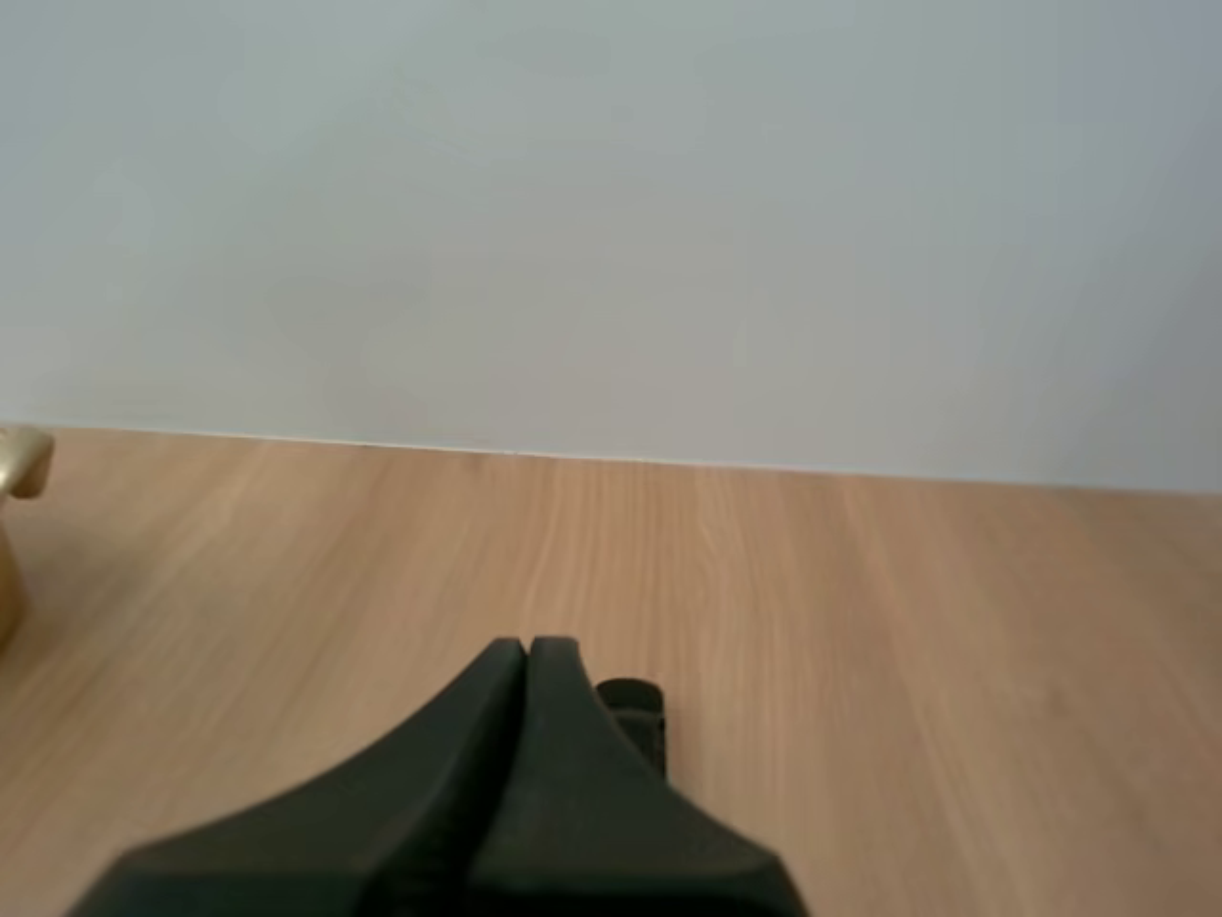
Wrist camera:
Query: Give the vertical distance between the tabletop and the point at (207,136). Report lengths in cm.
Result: 17.4
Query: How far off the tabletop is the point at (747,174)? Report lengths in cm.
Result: 16.6
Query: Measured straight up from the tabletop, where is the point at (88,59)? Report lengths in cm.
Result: 20.6
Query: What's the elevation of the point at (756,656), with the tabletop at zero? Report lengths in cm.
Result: 0.0
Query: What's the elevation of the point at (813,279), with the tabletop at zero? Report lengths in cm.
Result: 11.6
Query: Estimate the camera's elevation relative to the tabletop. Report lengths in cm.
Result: 23.1
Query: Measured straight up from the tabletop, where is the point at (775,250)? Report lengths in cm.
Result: 13.0
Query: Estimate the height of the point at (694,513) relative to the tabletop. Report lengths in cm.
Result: 0.0
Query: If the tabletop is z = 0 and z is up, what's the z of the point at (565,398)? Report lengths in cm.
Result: 3.9
